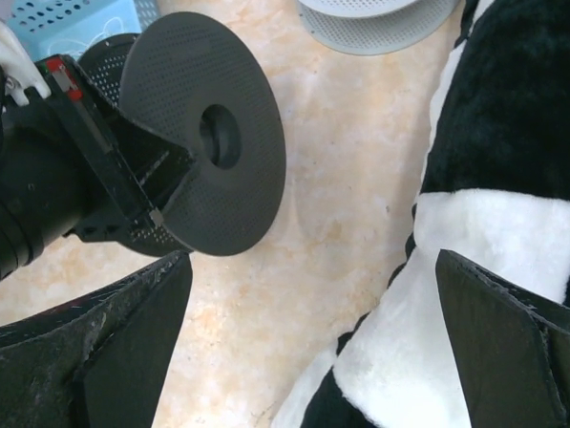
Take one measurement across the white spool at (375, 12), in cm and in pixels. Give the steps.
Actual size ≈ 17.6 cm
Edge pixels: (299, 12), (452, 12)
Size in the image = 452 − 299 = 153 px
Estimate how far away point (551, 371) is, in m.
0.077
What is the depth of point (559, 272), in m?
0.197
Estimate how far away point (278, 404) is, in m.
0.392
